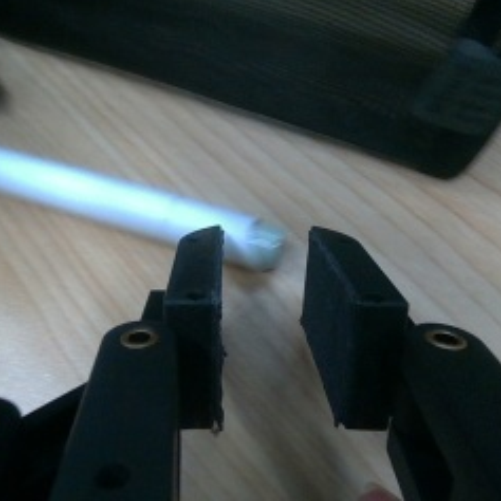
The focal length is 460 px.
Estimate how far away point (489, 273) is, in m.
0.12
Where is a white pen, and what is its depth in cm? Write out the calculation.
Position in the image: (108, 199)
Edge pixels: (51, 205), (63, 164)
Size in pixels = √((63 - 51)² + (205 - 164)²) = 43 px
True size ≈ 1.2 cm
Depth = focal length · true size / size in pixels = 460 · 1.2 / 43 = 12.8 cm
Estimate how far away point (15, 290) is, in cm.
12.0
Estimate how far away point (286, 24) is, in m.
0.11
